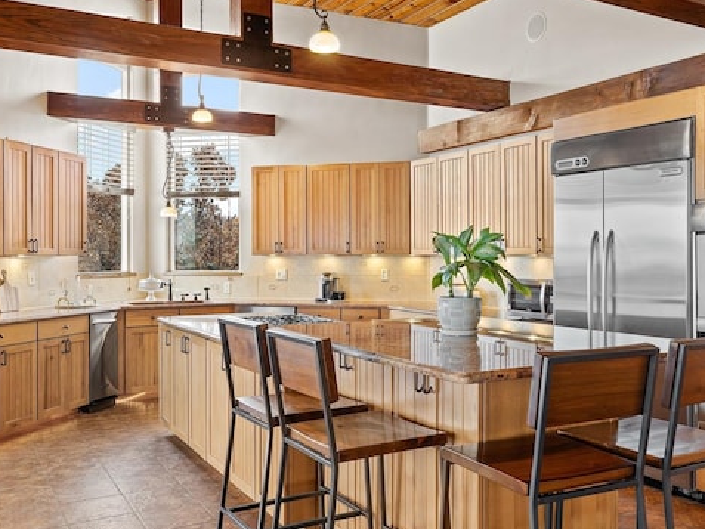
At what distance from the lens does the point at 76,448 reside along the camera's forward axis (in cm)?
503

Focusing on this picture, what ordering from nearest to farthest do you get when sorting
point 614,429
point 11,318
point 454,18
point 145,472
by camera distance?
point 614,429, point 145,472, point 11,318, point 454,18

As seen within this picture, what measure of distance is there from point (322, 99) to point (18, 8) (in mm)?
3584

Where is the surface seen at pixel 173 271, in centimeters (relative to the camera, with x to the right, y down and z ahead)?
(-191, 7, 750)

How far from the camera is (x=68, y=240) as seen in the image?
21.1ft

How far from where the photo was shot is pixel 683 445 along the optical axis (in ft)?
7.37

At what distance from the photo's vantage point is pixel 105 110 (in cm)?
641

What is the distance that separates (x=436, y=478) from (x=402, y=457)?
0.24 m

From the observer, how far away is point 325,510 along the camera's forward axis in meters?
3.31

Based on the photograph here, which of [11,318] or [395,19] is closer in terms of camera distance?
[11,318]

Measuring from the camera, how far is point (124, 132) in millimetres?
7350

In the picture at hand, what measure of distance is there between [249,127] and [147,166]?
1.29 metres

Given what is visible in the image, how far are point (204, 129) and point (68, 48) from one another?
248cm

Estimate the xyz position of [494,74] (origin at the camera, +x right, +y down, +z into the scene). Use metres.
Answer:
(1.28, -1.71, 6.20)

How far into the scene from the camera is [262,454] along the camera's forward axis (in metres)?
3.51

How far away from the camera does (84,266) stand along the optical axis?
706cm

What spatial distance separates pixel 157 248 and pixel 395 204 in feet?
8.64

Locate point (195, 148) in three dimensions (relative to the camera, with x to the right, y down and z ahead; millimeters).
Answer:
(-1689, -1254, 7572)

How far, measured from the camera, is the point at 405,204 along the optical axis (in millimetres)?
6837

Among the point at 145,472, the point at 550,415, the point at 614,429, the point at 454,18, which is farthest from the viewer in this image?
the point at 454,18

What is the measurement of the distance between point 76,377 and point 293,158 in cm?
299

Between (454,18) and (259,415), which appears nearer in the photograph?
(259,415)

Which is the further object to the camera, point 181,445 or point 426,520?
point 181,445
